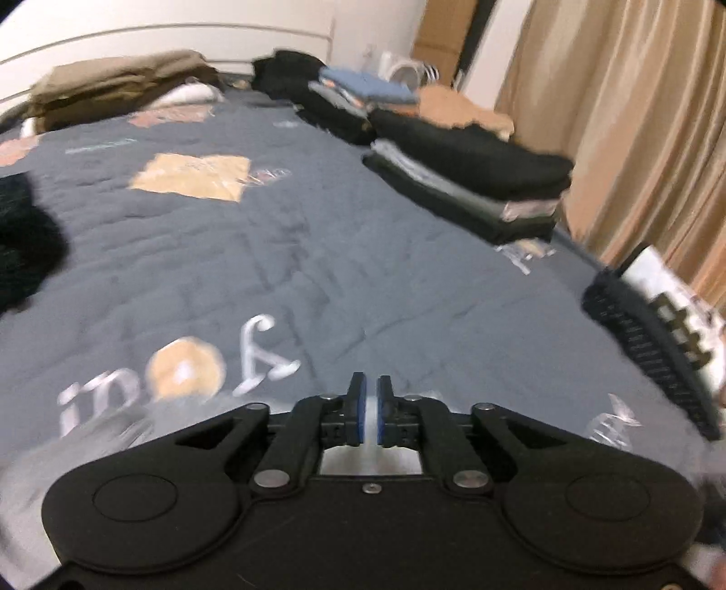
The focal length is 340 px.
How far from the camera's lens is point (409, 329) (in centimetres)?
31.2

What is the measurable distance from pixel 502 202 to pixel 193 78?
1.08 m

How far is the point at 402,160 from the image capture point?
58.7 cm

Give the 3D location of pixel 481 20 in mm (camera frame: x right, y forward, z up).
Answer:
(543, 1206, 1394)

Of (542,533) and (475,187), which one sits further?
(475,187)

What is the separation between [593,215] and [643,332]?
96.8 centimetres

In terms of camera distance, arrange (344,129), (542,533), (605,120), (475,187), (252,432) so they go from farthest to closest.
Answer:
(605,120) > (344,129) > (475,187) > (252,432) > (542,533)

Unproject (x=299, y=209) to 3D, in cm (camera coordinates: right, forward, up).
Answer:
(-10.0, 44.8, 12.1)

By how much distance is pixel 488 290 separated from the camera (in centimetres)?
39.5

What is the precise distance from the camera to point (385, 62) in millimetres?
1240

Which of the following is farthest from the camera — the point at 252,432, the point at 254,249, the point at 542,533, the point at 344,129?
the point at 344,129

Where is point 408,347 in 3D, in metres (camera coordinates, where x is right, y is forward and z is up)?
(0.031, 0.294, -0.043)

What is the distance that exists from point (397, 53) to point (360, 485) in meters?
2.02

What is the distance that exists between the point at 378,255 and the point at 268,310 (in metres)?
0.16

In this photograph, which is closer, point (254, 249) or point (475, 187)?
point (254, 249)

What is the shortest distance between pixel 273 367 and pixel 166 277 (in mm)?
150

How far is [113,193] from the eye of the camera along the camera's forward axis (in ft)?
1.23

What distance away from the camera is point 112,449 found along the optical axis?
0.15 metres

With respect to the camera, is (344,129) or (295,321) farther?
(344,129)

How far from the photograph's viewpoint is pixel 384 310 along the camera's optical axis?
323 millimetres

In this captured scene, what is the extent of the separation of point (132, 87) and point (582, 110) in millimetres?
1583

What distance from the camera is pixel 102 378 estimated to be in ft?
0.60

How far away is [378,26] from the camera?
134.1 centimetres
